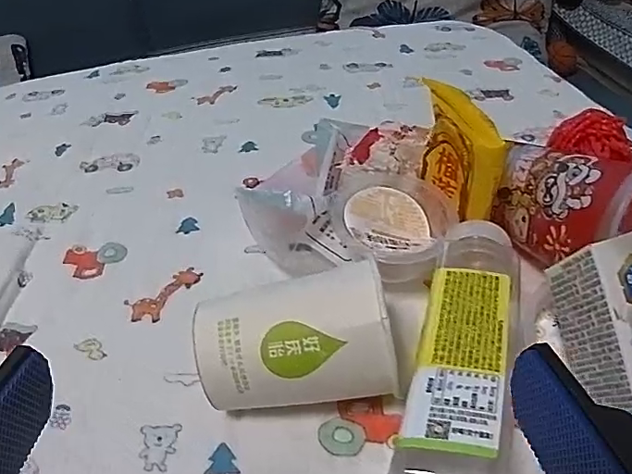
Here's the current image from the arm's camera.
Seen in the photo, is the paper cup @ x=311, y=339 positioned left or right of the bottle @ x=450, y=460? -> left
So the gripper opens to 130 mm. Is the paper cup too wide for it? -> no
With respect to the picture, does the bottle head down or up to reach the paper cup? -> up
